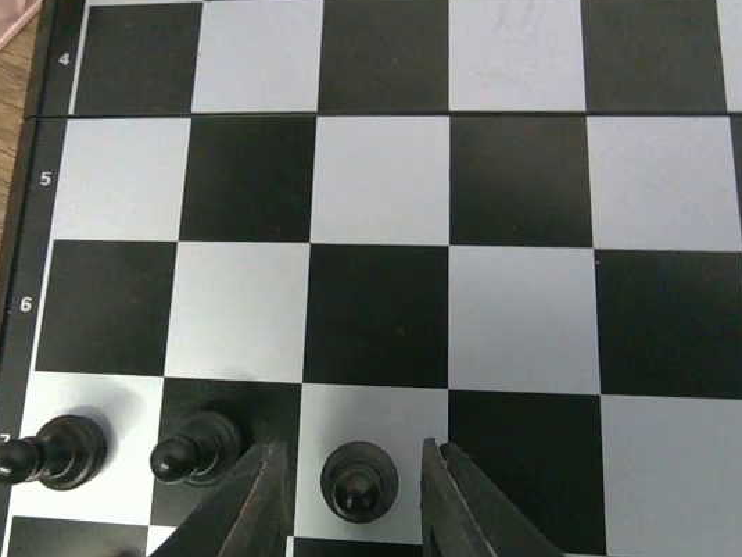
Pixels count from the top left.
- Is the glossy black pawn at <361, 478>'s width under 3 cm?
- Yes
